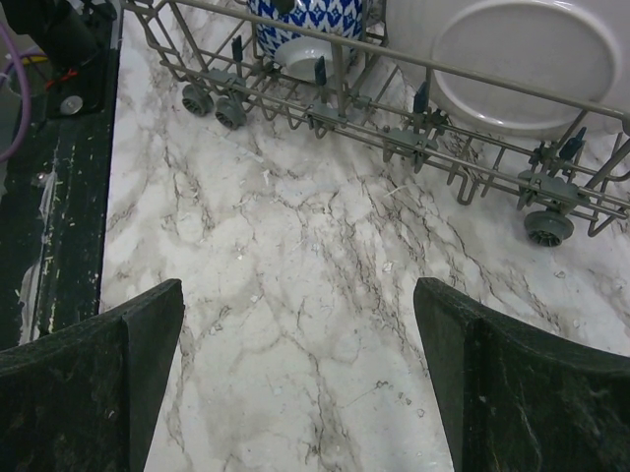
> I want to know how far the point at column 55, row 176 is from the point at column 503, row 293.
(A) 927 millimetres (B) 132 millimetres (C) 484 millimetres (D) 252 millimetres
C
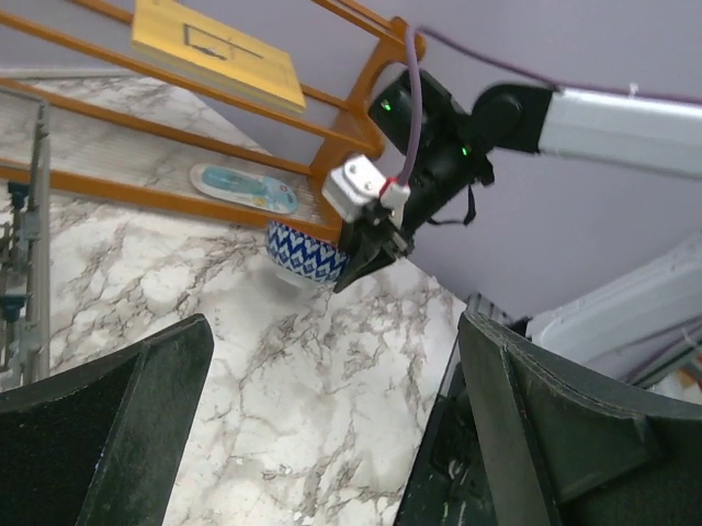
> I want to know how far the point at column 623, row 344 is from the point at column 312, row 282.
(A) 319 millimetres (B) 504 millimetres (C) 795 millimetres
A
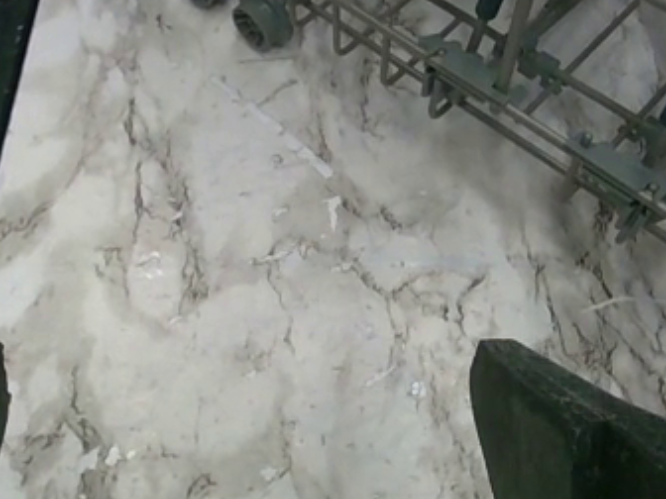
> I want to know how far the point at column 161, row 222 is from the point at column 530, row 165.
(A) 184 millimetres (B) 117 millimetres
A
